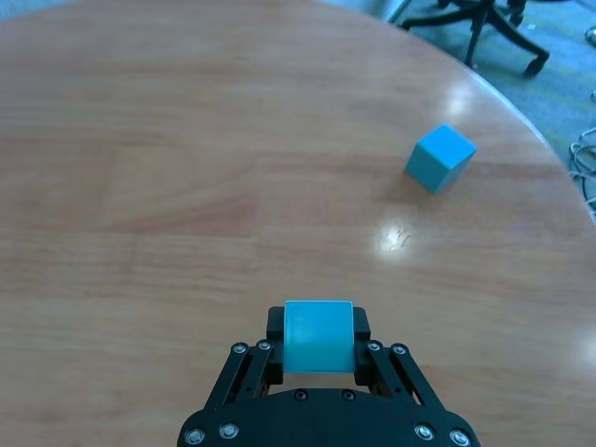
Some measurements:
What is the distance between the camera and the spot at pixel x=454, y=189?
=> Somewhere near 26.4cm.
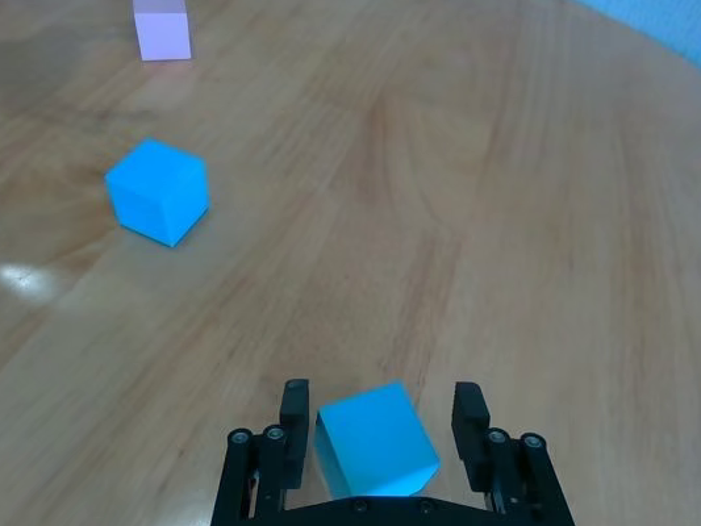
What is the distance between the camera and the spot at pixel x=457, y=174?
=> Somewhere near 29.5cm.
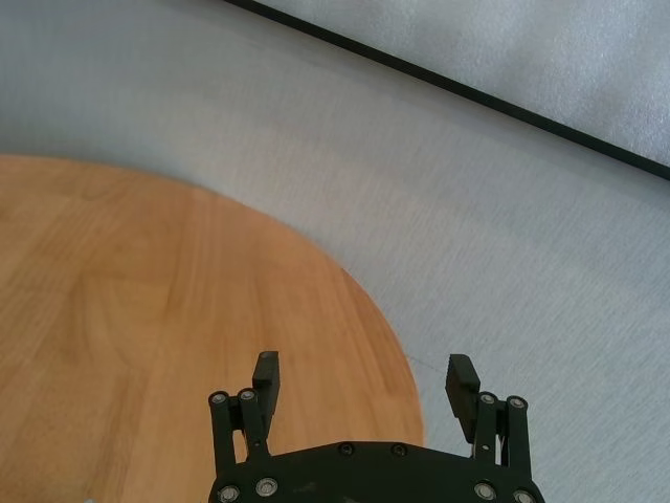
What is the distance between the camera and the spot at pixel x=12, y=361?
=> Somewhere near 27.2cm.
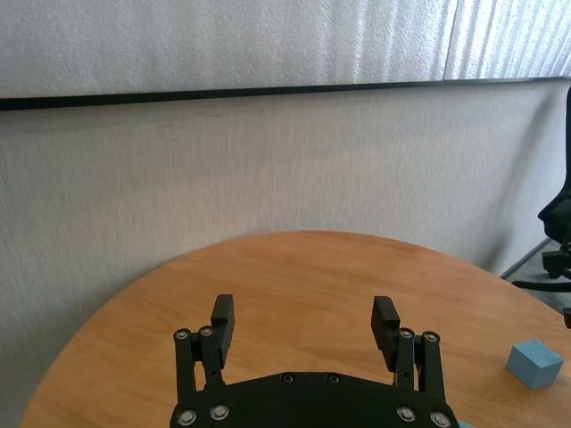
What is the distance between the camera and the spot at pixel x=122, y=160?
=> Somewhere near 45.6cm.
